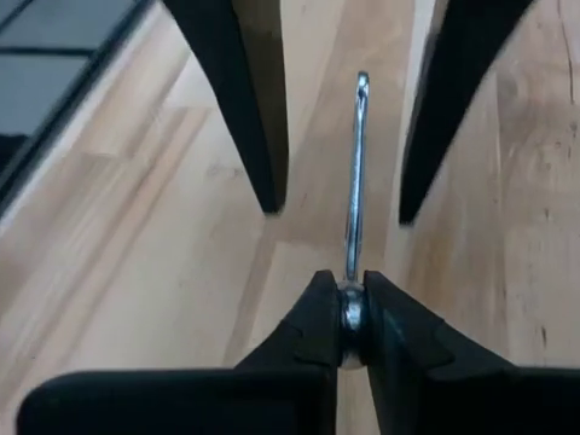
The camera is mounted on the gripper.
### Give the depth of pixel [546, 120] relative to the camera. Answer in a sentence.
The depth is 0.170 m.

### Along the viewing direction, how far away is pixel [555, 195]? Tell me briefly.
Roughly 0.149 m.

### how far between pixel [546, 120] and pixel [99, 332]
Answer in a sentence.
That's roughly 0.211 m.

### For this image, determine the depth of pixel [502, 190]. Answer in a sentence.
I'd estimate 0.155 m.

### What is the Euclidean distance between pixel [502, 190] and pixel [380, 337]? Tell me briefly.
Straight line: 0.109 m.

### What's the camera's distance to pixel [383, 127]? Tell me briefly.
0.185 m from the camera.

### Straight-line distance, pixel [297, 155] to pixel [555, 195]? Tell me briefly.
roughly 0.110 m

